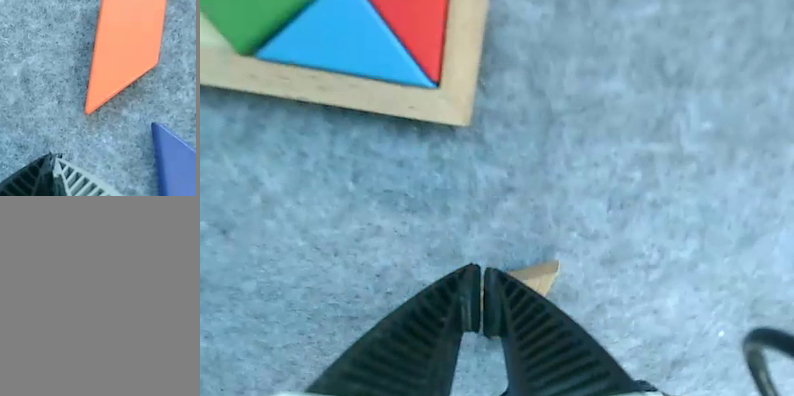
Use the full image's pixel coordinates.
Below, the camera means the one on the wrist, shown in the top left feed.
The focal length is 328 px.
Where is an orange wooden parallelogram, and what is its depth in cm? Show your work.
Pixel: (130, 27)
Opposite edges: (97, 25), (161, 35)
Apparent size = √((161 − 97)² + (35 − 25)²) = 65 px
Real size ≈ 2.5 cm
Distance = focal length × real size / apparent size = 328 × 2.5 / 65 = 12.6 cm
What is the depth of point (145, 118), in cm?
13.2
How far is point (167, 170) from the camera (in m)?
0.123
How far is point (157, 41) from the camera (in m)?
0.125
